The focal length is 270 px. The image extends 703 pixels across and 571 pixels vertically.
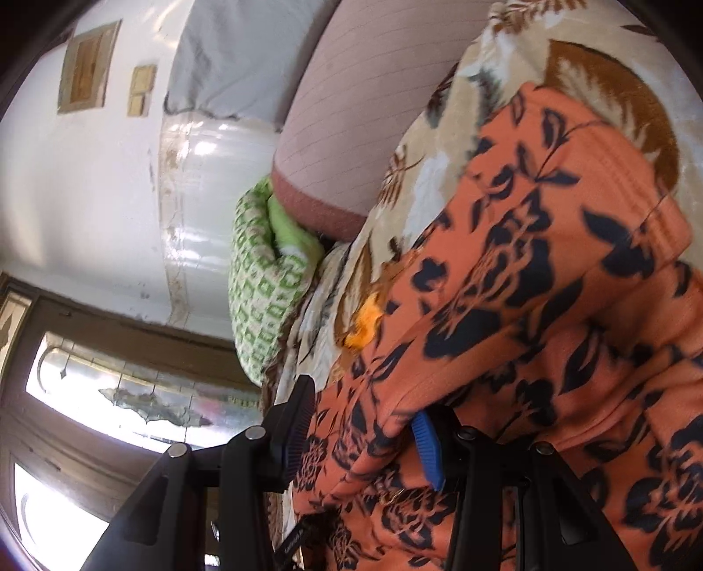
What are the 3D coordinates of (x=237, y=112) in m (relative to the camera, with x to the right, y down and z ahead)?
(-0.253, -0.421, 0.421)

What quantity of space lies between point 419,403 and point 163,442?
1195 millimetres

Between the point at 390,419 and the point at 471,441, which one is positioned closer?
the point at 471,441

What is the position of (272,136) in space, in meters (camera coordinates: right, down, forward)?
(-0.223, -0.463, 0.591)

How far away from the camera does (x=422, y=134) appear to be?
0.925 feet

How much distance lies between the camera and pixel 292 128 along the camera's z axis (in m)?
0.397

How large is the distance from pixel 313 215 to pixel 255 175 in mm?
359

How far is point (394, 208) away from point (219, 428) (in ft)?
3.544

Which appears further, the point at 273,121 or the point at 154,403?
the point at 154,403

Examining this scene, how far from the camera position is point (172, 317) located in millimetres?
1098

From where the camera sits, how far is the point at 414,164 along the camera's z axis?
0.285 metres

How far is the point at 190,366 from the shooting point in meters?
1.033

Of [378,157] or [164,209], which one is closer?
[378,157]

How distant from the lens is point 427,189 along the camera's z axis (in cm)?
24.9

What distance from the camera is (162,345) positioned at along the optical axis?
102.1 centimetres

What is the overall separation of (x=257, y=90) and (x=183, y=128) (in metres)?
0.325

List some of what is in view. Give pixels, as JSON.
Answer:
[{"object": "window", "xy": [131, 395]}]

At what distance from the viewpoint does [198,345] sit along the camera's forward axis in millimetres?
1107
